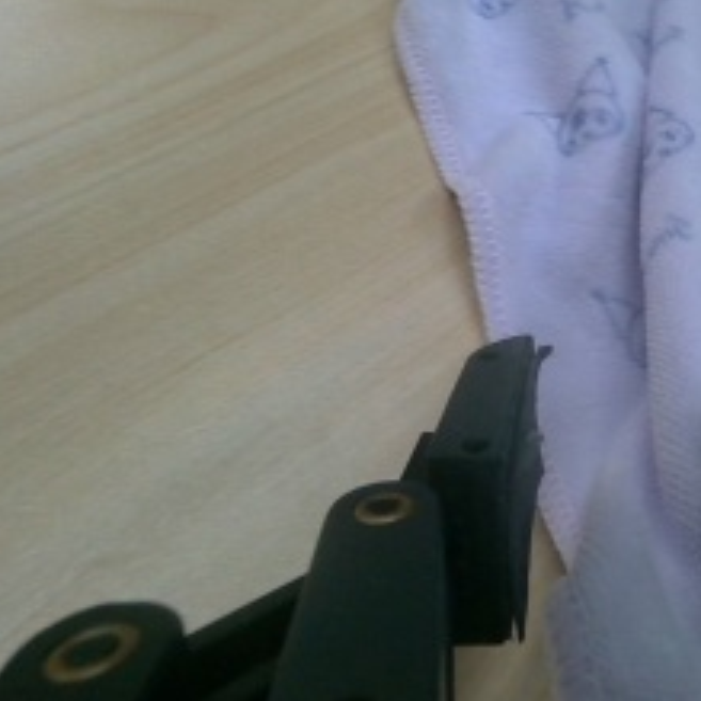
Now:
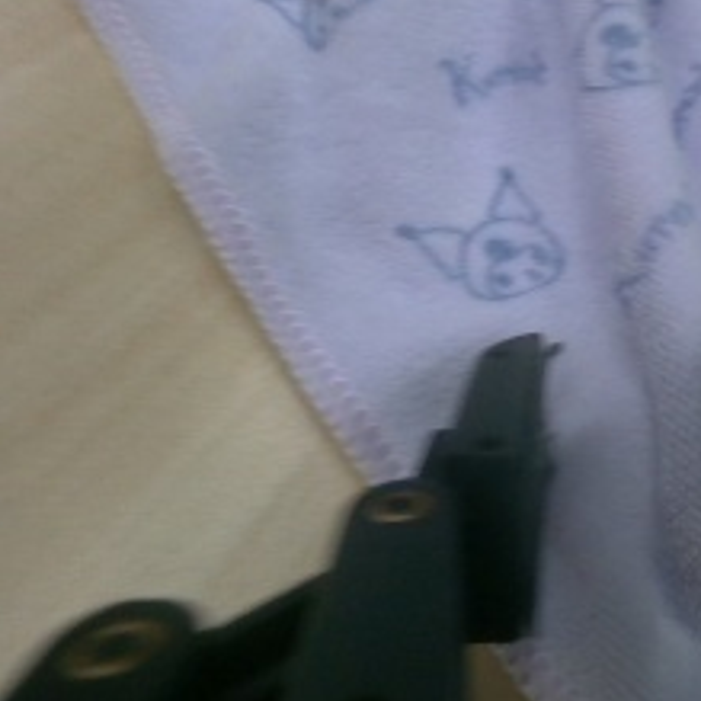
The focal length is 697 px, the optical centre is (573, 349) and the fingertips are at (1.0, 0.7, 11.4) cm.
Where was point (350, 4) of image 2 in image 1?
[600, 133]
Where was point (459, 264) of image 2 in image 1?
[626, 329]
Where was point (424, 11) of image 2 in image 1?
[640, 144]
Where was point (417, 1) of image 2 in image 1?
[635, 136]
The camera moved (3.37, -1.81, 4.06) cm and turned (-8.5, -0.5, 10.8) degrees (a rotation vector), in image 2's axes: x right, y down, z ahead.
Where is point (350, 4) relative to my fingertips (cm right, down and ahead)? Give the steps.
In image 1: (600, 133)
Lens distortion: small
With the camera's turn undone = (600, 133) rotated by (8.5, 0.5, -10.8) degrees = (554, 12)
Disparity in x = 554 - 350 = 204 px
Pixels from centre = 554 - 573 = -19 px
Depth = (focal length · move right - pixels from centre · move ahead) / disparity = (697 · 3.37 - (-19) · 4.06) / 204 = (2348.89 - (-77.14)) / 204 = 2426.03 / 204 = 11.9 cm
Right of the camera = (x - centre x) · depth / focal length = (350 - 573) · 11.9 / 697 = -3.8 cm
Down from the camera = (y - centre y) · depth / focal length = (4 - 349) · 11.9 / 697 = -5.9 cm
Offset = (right, down, depth) - fingertips = (-3.8, -5.9, 11.9) - (1.0, 0.7, 11.4) = (-4.8, -6.6, 0.5) cm
Would closing now pinch that exact spot? no
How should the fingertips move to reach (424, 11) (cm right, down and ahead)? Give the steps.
In image 1: (640, 144)
Lens distortion: small
With the camera's turn undone = (640, 144) rotated by (8.5, 0.5, -10.8) degrees = (598, 16)
Disparity in x = 598 - 424 = 174 px
Pixels from centre = 598 - 573 = 25 px
Depth = (focal length · move right - pixels from centre · move ahead) / disparity = (697 · 3.37 - 25 · 4.06) / 174 = (2348.89 - 101.5) / 174 = 2247.39 / 174 = 12.9 cm
Right of the camera = (x - centre x) · depth / focal length = (424 - 573) · 12.9 / 697 = -2.8 cm
Down from the camera = (y - centre y) · depth / focal length = (11 - 349) · 12.9 / 697 = -6.3 cm
Offset = (right, down, depth) - fingertips = (-2.8, -6.3, 12.9) - (1.0, 0.7, 11.4) = (-3.8, -7.0, 1.5) cm
Would closing now pinch that exact spot? no
